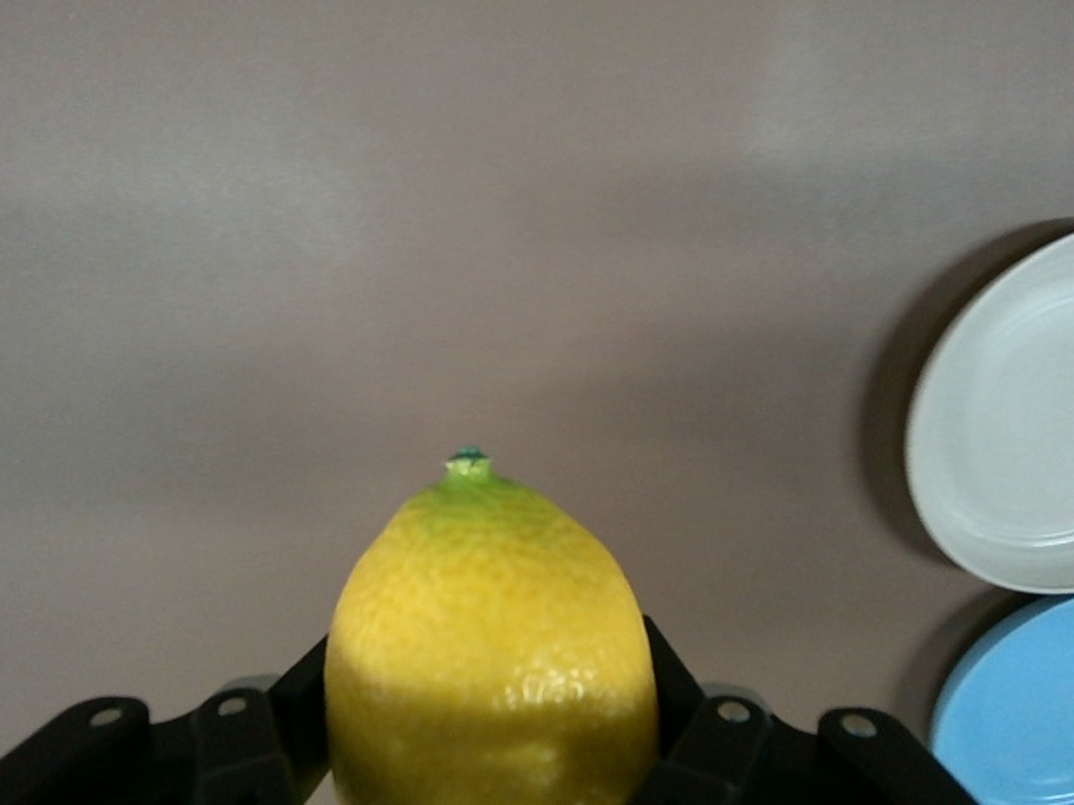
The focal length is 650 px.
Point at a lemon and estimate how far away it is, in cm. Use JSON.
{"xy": [490, 666], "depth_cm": 9.9}
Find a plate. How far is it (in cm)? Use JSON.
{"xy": [990, 423], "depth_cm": 33.7}
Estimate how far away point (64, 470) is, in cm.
33.3
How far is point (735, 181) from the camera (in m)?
0.303
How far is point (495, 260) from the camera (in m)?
0.310
